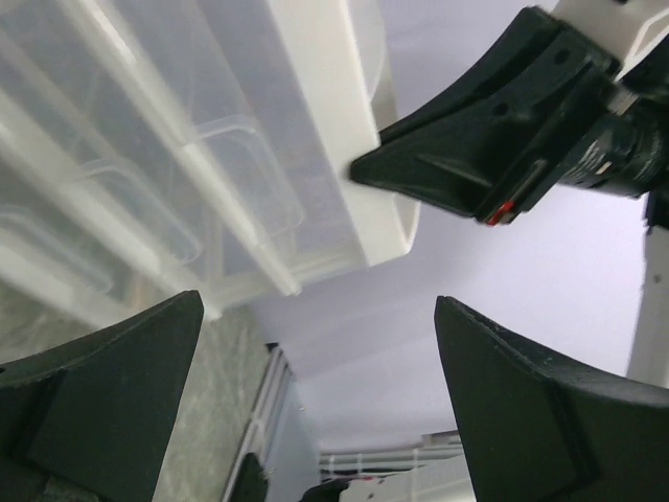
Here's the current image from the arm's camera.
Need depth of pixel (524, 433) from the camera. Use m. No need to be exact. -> ~0.08 metres
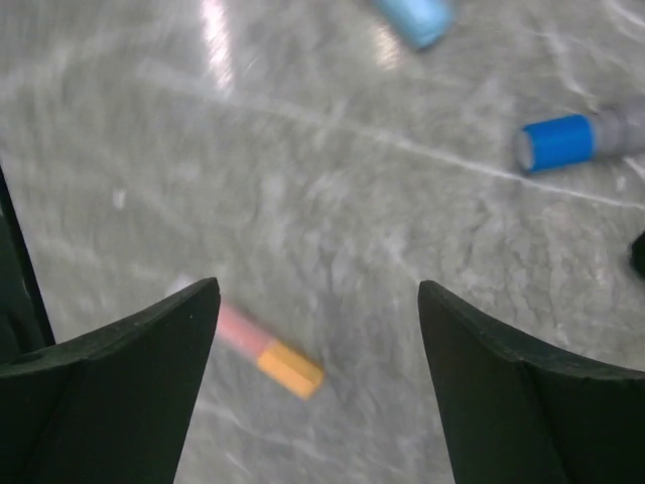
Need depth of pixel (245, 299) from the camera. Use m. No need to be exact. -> ~0.27 metres
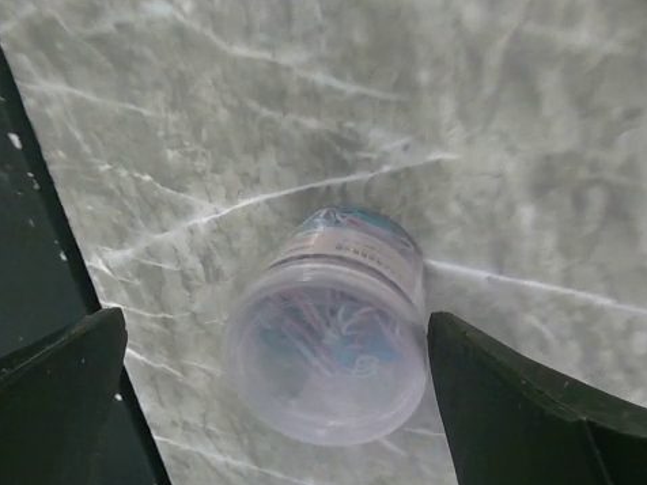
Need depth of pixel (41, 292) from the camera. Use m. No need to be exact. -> ~0.22 metres
